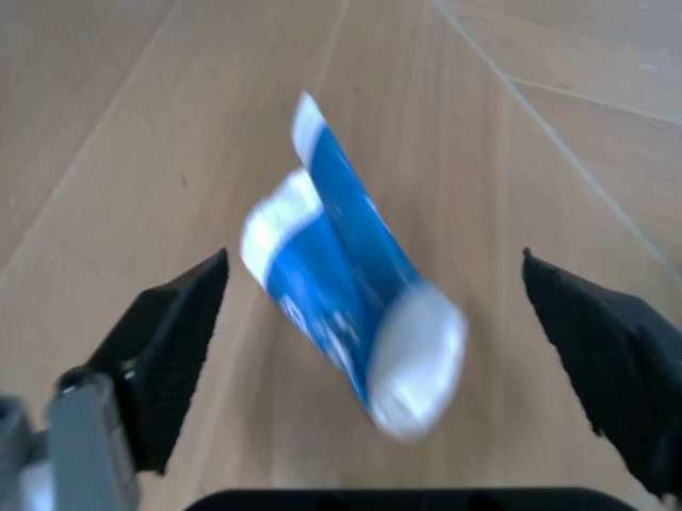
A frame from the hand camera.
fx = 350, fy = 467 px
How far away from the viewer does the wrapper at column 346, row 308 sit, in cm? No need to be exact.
18 cm from the camera.

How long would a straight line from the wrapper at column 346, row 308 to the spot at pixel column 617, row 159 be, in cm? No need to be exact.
Approximately 24 cm.

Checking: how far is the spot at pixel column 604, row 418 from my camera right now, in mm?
Roughly 85 mm.

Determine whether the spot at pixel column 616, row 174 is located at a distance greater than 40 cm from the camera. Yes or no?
no

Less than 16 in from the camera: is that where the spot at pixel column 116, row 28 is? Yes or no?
yes

